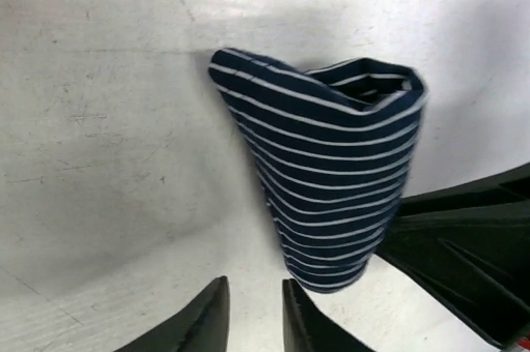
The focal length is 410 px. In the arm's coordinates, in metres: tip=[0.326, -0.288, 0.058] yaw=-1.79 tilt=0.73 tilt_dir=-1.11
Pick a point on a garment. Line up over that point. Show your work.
Garment: at (329, 134)
Going straight down, the gripper lands at: (204, 240)
Gap right in the picture ~ 0.022 m
Gap up in the picture ~ 0.053 m
Picture right, in the arm's axes = (cos(yaw), sin(yaw)) = (cos(-1.79), sin(-1.79)) = (-0.217, -0.976)
Picture up, in the arm's axes = (-sin(yaw), cos(yaw)) = (0.976, -0.217)
Move = gap right * picture right + gap up * picture up = 0.022 * (-0.217, -0.976) + 0.053 * (0.976, -0.217) = (0.047, -0.033) m
Goal = tip + move = (0.326, -0.288) + (0.047, -0.033) = (0.373, -0.321) m
Length of the move = sqrt(0.047**2 + (-0.033)**2) = 0.057 m
Lined up already (within 0.02 m)? 0.057 >= 0.02, so no
